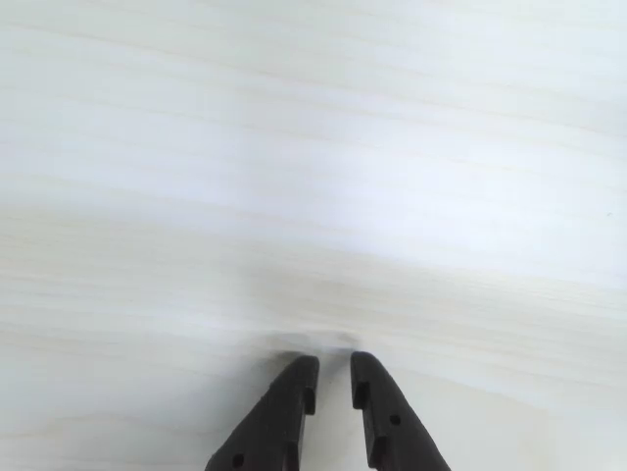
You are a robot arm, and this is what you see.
1. Less than 2.9 inches between the lens and the spot at pixel x=193, y=366?
nope
2. How far from the camera would you say the spot at pixel x=417, y=309 is? I need it in inches. Number only.
4.9
3. Between the spot at pixel x=193, y=366 and the spot at pixel x=463, y=288, what's the distance? I need it in inches. Number only.
4.0
4. Estimate the distance between the camera and the spot at pixel x=236, y=171. I need it in inches. Number only.
4.8
5. Looking at this photo, what's the depth of the spot at pixel x=458, y=412? I need it in inches. Number only.
4.9
6. At what distance from the camera does the spot at pixel x=232, y=248 appear? I need it in inches. Number only.
4.8
7. Guess how far the spot at pixel x=284, y=138 is from the lens. I need it in inches. Number only.
4.8
